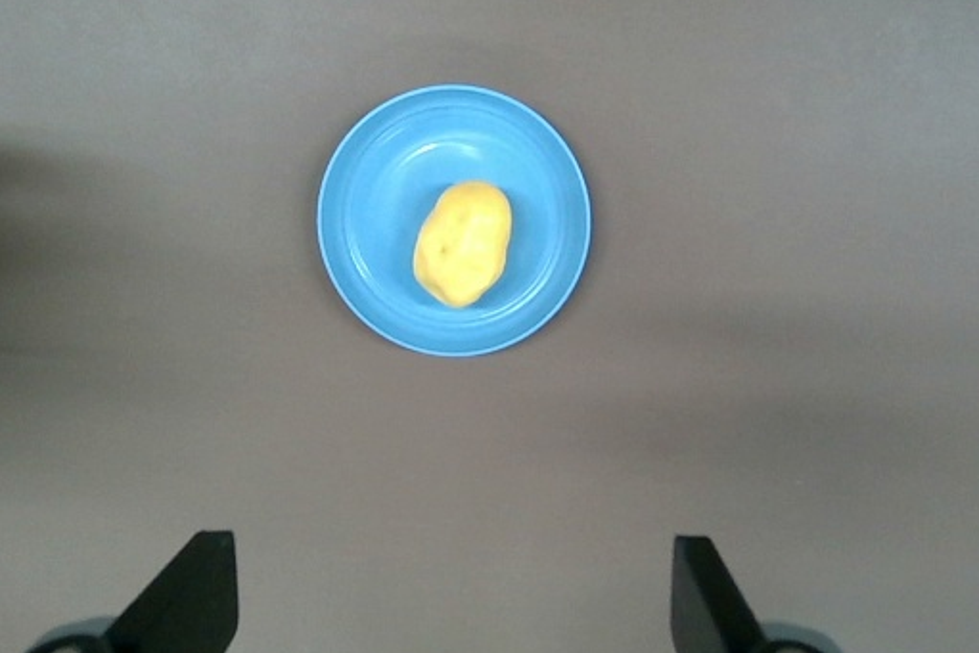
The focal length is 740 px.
Robot gripper question: is the potato more than 0.7m from the fingertips in a straight line?
Options: Yes | No
No
Along the camera's axes, how far is it from the plate near <359, 232> to the potato near <464, 242> in each of left/right, up/down and forward/back?
Options: left: 0.08m / down: 0.01m / back: 0.04m | right: 0.08m / down: 0.01m / back: 0.04m
right: 0.08m / down: 0.01m / back: 0.04m
